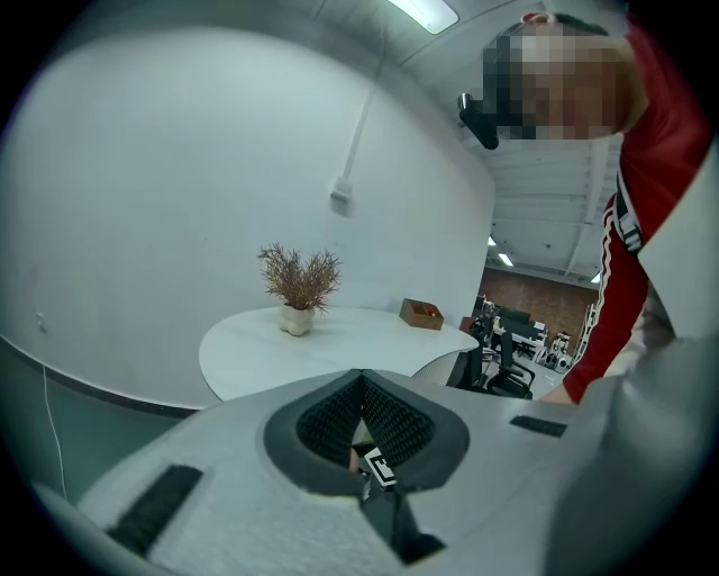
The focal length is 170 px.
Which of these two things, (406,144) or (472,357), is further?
(472,357)

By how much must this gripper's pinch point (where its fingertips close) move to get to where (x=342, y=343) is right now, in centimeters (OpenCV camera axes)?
(-6.4, 12.4, 40.2)

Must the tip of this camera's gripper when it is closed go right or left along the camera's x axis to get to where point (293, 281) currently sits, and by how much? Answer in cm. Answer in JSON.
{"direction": "left", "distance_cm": 19.7}

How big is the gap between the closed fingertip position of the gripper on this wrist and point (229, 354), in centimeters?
36.8

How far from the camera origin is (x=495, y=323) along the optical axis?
123.84 inches

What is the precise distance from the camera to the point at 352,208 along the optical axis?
84.1cm

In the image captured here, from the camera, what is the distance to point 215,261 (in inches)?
22.33

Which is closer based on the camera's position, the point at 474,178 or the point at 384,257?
the point at 384,257

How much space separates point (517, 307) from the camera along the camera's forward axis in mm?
4367

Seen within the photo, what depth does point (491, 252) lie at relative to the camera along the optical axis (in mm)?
4354

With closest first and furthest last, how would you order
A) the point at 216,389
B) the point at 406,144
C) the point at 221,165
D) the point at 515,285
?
the point at 216,389 < the point at 221,165 < the point at 406,144 < the point at 515,285

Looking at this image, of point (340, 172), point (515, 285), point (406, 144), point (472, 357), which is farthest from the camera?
point (515, 285)

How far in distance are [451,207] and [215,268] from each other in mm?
1675

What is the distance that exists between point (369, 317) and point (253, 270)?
59.0 centimetres

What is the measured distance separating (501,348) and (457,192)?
1.61 metres

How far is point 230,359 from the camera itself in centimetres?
29.4

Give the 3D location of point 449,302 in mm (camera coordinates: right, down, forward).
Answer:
(897, 153, 1577)

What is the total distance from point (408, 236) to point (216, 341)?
1.11 metres

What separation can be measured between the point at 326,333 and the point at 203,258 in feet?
1.92

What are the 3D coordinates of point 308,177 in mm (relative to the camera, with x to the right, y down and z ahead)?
(-240, -509, 689)

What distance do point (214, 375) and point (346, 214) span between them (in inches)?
32.61

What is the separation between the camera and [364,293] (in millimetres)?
1000

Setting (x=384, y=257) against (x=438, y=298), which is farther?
(x=438, y=298)

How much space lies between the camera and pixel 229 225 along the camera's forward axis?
56.9 cm

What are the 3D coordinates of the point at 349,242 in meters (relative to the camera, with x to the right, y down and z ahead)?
(-0.054, -0.235, 0.878)

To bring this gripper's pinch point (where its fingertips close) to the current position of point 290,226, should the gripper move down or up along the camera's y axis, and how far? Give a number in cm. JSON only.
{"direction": "up", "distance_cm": 32.2}

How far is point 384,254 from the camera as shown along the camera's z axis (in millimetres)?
1015
